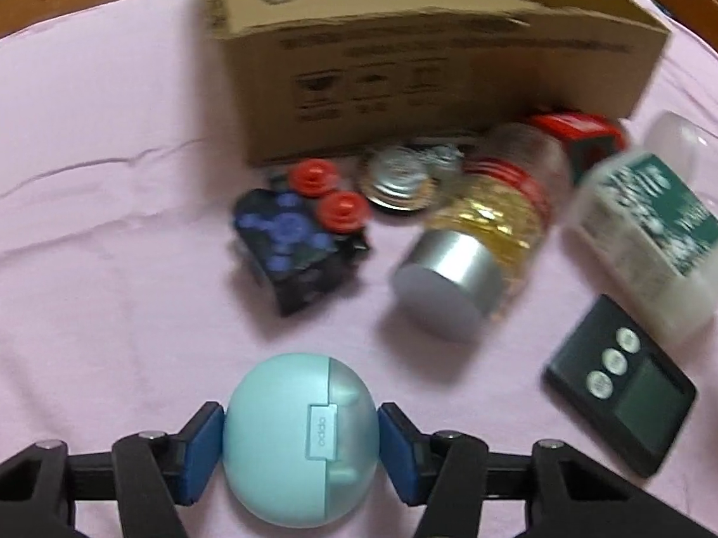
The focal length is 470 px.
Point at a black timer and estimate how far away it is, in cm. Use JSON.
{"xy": [621, 386], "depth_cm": 15.5}
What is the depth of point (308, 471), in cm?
12.9
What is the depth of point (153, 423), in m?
0.17
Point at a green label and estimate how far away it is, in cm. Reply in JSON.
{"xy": [656, 237], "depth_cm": 15.1}
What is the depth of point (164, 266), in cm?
19.7
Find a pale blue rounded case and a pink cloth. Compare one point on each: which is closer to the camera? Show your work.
Pale blue rounded case: at (293, 437), depth ~ 13.3 cm
Pink cloth: at (65, 269), depth ~ 19.9 cm
Depths: 13.3 < 19.9
Closer to the camera: pale blue rounded case
